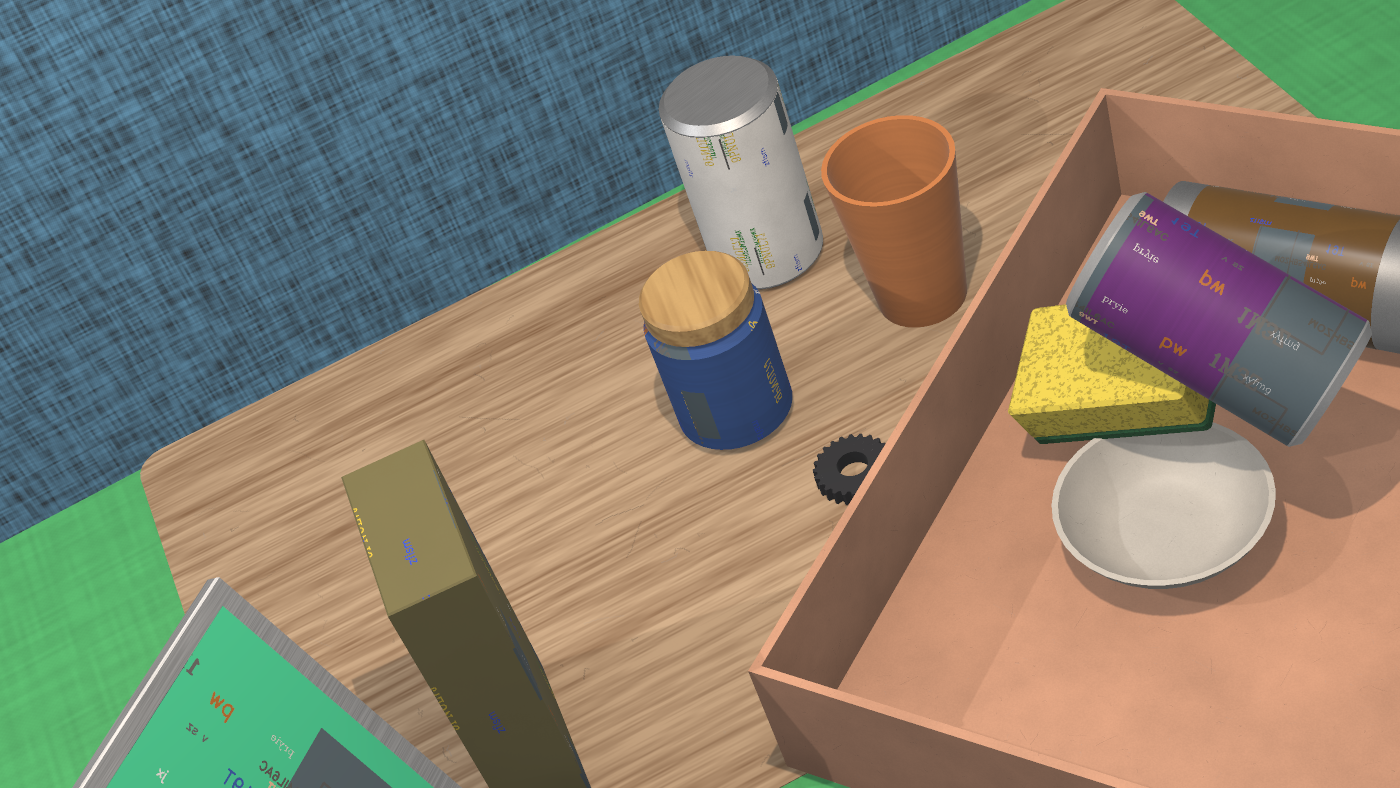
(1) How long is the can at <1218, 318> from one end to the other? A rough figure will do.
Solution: approx. 12 cm
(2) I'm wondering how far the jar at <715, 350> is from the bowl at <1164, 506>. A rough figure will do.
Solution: approx. 23 cm
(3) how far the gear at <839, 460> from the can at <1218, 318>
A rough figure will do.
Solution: approx. 23 cm
